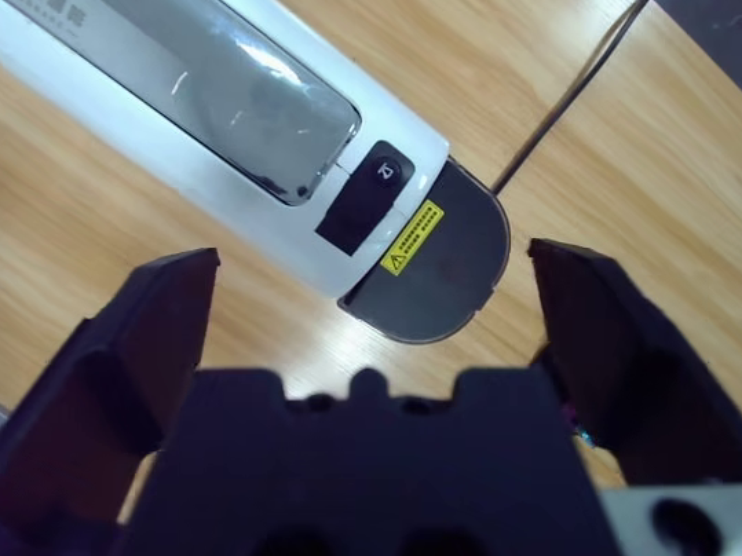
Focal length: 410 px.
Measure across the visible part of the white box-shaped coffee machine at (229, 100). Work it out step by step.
True span ≈ 9.3 cm
Endpoints: (169, 184), (292, 14)
Span in pixels = √((292 - 169)² + (184 - 14)²) = 210 px
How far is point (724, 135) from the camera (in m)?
0.43
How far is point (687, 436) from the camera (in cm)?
7.0
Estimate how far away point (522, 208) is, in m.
0.41
